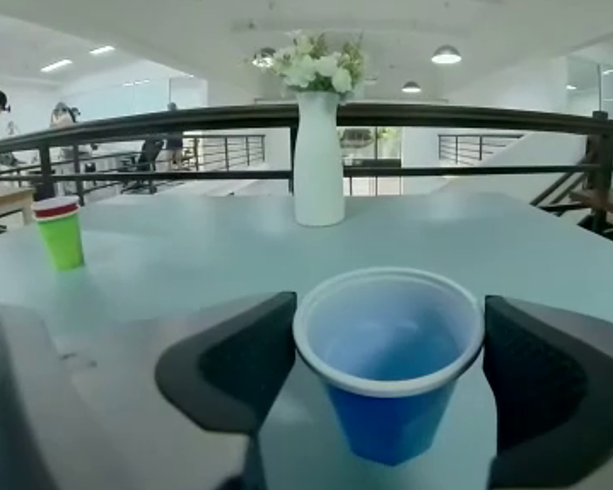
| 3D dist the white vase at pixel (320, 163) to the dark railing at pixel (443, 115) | 2 ft |
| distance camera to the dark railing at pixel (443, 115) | 2 ft |
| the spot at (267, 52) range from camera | 12 ft |
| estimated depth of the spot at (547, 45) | 6 ft |
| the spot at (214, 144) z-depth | 20 ft |
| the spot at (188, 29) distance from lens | 13 ft |
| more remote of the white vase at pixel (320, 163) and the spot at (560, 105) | the spot at (560, 105) |
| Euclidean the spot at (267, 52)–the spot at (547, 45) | 15 ft |
